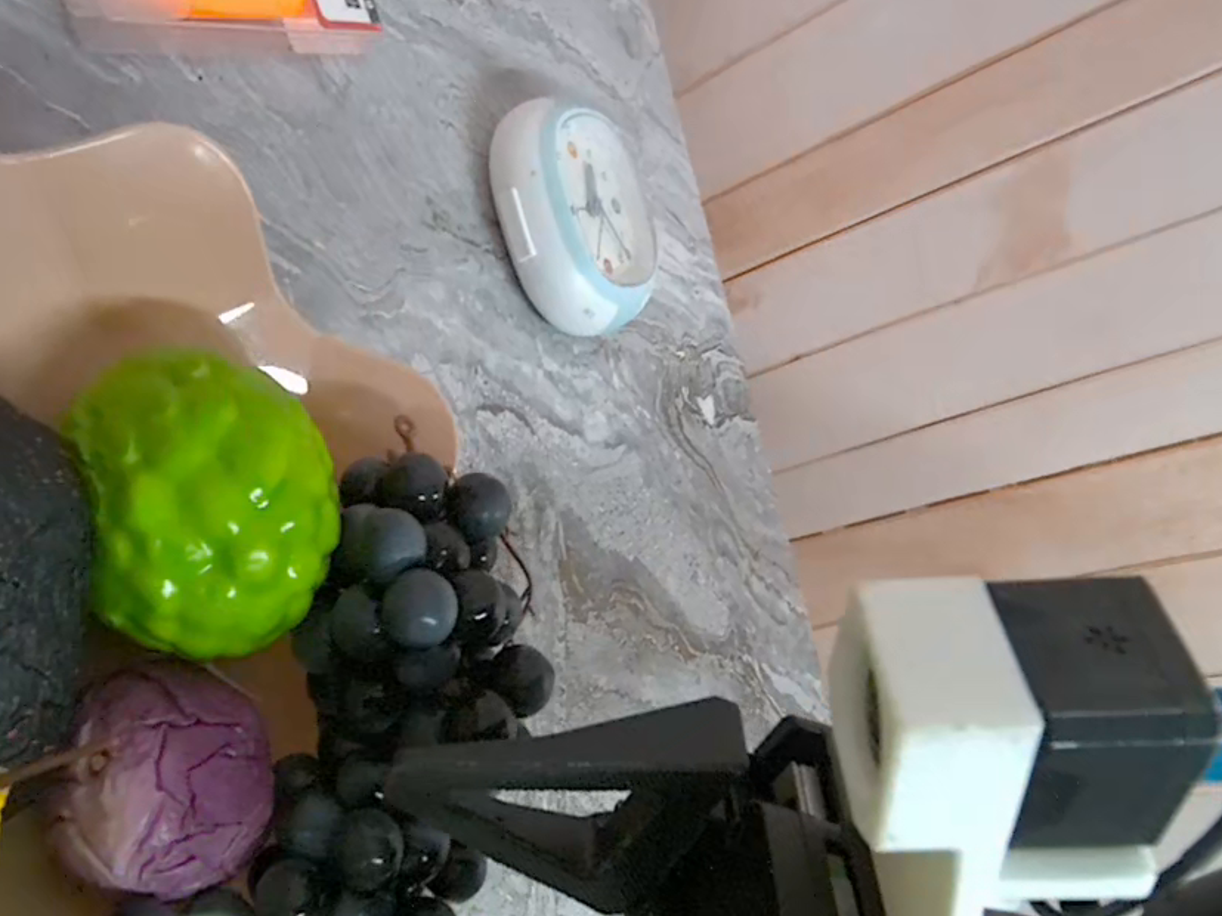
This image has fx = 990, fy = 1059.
Query: What does the bumpy lime-green ball measure across? Measure in millimeters.
Result: ~56 mm
Query: Which is closest to the camera between the bumpy lime-green ball and the clock?
Result: the bumpy lime-green ball
Query: Could you work out the distance between the clock located at [560, 158] and the bumpy lime-green ball located at [195, 448]? Measure in millimeters.
Result: ~282 mm
